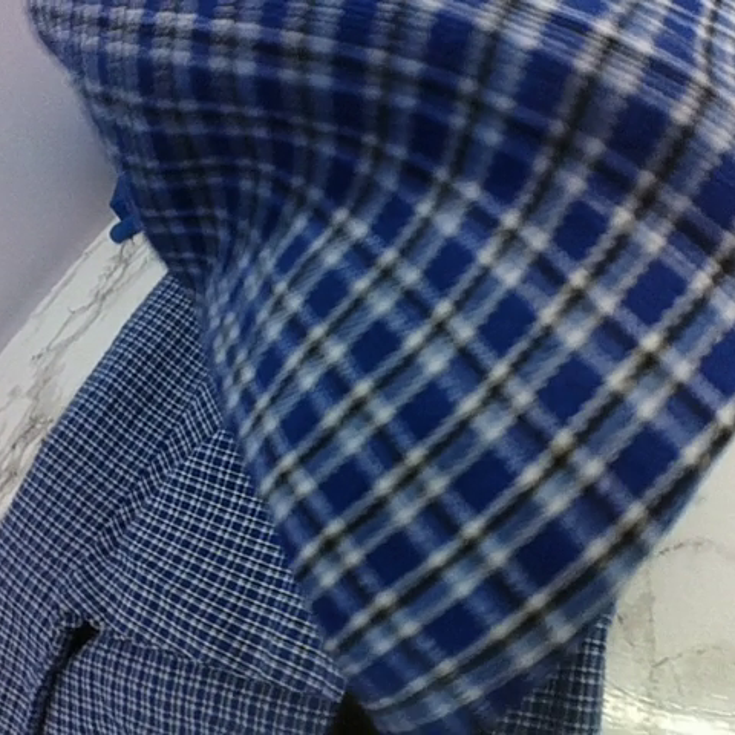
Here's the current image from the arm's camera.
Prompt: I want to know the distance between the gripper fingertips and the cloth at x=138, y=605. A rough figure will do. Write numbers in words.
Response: fourteen centimetres

